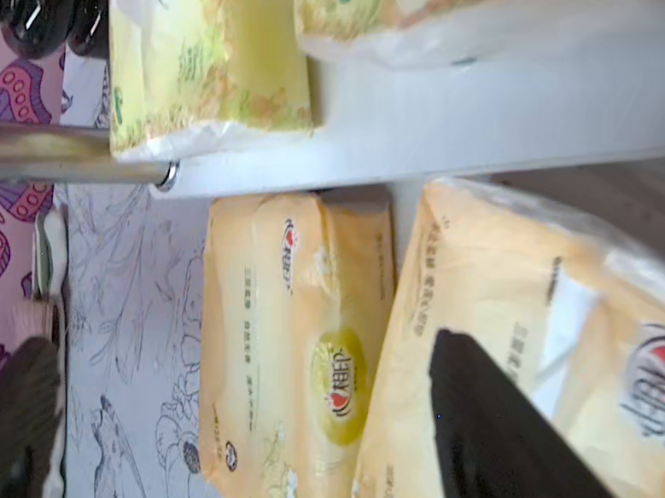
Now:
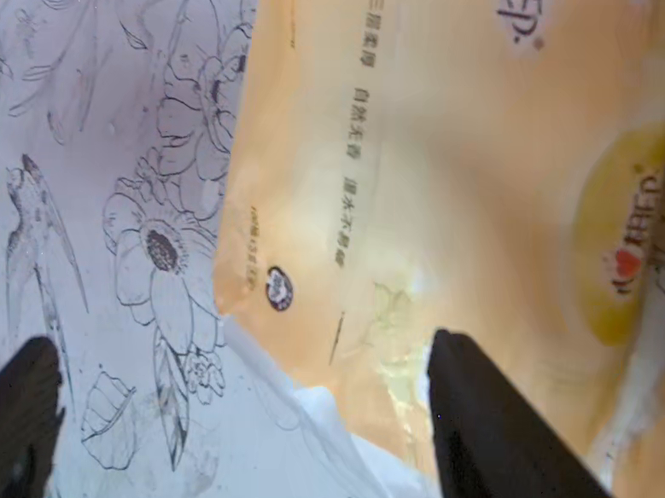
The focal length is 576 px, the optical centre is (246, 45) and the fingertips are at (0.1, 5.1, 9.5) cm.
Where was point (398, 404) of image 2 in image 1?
out of view
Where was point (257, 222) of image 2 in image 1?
[216, 414]
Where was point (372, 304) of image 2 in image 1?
[263, 451]
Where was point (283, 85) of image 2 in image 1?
[218, 324]
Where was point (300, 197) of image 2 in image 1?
[231, 393]
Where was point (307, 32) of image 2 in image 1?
[224, 291]
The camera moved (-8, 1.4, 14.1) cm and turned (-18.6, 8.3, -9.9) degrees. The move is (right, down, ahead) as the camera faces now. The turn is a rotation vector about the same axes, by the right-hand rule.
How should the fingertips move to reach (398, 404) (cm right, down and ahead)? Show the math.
Match in image 1: out of view, so can't triangulate
Estimated depth ≈ 12.7 cm
Right of the camera ≈ 3.4 cm
Down from the camera ≈ 7.4 cm
Offset = (right, down, depth) − fingertips = (3.4, 7.4, 12.7) − (0.1, 5.1, 9.5) = (3.3, 2.3, 3.2) cm
Is that point where the fingertips would close? no
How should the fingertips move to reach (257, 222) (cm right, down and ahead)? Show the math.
Match in image 1: (216, 414)
Lens distortion: small
Corrected for the turn = (216, 414) rotated by (18.6, -8.3, 9.9) degrees = (99, 179)
Disparity in x = 99 − 257 = -158 px
Pixels from centre = 99 − 246 = -147 px
Depth = (focal length × move right − pixels from centre × move ahead) / disparity = (576 × (-8) − (-147) × 14.1) / (-158) = (-4608 − (-2072.7)) / (-158) = -2535.3 / (-158) = 16.0 cm
Right of the camera ≈ 0.3 cm
Down from the camera ≈ 4.6 cm
Offset = (right, down, depth) − fingertips = (0.3, 4.6, 16.0) − (0.1, 5.1, 9.5) = (0.2, -0.5, 6.5) cm
Is that point where the fingertips would close? no
